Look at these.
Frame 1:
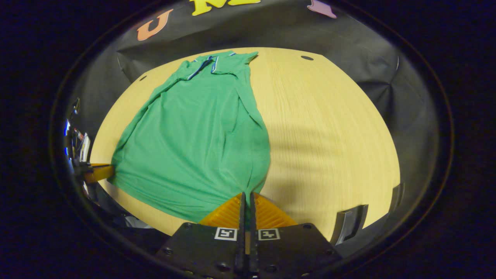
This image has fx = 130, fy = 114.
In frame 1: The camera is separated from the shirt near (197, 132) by 19.8 centimetres.
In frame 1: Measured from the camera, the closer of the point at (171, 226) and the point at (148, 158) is the point at (171, 226).
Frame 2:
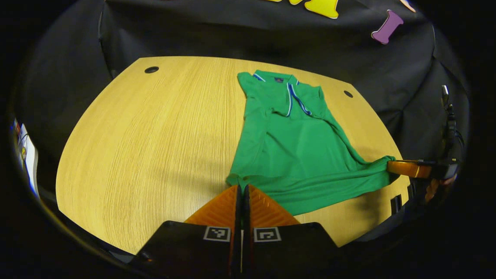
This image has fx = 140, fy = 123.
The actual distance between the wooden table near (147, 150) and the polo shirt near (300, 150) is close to 30.0 centimetres.
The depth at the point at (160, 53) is 40.0 centimetres.
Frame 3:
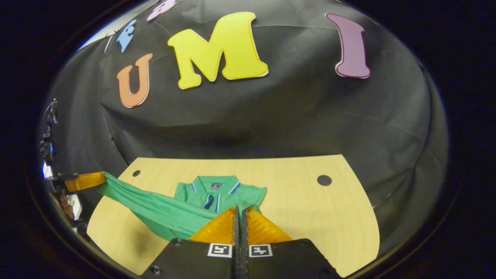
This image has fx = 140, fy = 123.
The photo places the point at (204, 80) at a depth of 44.9 centimetres.
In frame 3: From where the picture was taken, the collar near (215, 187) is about 40.5 centimetres away.
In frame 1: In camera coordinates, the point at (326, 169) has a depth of 15.6 centimetres.
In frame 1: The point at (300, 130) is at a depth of 18.6 centimetres.
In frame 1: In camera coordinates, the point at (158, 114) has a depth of 21.8 centimetres.
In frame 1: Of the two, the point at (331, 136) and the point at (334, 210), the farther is the point at (331, 136).
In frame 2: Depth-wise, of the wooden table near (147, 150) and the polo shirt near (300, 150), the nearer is the wooden table.
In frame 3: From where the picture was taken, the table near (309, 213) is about 28.8 centimetres away.
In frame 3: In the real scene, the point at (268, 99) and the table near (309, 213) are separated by 41.6 centimetres, point to point.
